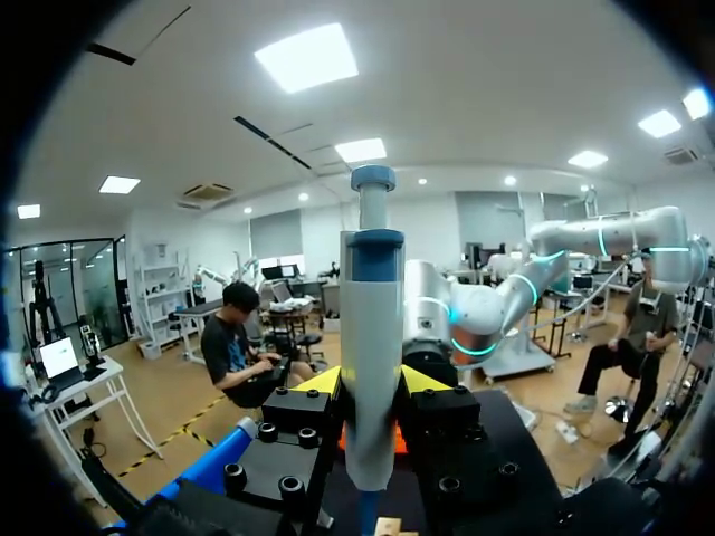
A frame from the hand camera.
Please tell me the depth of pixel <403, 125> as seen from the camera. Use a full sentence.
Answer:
Along the camera's viewing axis, pixel <403, 125> is 222 centimetres out.
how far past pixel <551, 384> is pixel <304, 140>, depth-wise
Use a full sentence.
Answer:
The offset in depth of pixel <304, 140> relative to pixel <551, 384> is 82 centimetres.
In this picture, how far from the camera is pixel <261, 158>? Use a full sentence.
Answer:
Relative to the camera, pixel <261, 158> sits at a depth of 255 centimetres.
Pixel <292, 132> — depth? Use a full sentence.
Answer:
Seen from the camera, pixel <292, 132> lies at a depth of 209 centimetres.
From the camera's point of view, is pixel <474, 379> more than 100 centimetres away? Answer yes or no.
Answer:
yes
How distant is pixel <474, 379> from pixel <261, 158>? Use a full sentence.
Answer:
As the crow flies, pixel <261, 158> to pixel <474, 379> is 352 centimetres.
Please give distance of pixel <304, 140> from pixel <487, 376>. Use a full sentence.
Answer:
The straight-line distance between pixel <304, 140> and pixel <487, 376> is 313 centimetres.
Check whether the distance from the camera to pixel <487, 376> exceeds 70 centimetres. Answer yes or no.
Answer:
yes
